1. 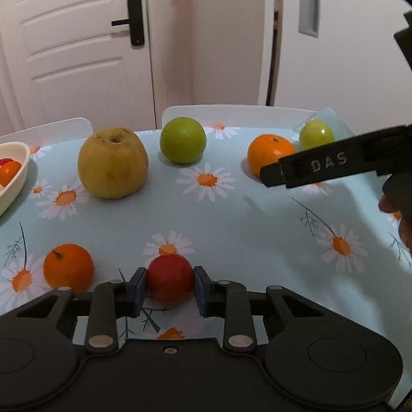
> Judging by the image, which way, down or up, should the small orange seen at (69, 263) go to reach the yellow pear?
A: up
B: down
A
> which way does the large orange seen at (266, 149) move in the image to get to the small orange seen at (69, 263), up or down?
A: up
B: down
B
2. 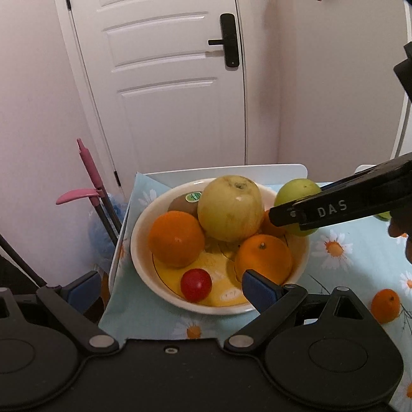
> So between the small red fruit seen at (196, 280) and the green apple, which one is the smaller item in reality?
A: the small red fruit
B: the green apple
A
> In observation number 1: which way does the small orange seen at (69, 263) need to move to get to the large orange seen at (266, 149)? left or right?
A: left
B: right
B
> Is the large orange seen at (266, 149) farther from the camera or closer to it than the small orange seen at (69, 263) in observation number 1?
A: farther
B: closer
A
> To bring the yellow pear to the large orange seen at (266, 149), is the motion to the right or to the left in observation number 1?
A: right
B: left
A
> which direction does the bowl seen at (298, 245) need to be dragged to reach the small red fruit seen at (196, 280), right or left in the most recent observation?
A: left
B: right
A
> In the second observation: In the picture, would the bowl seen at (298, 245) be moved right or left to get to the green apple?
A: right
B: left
B
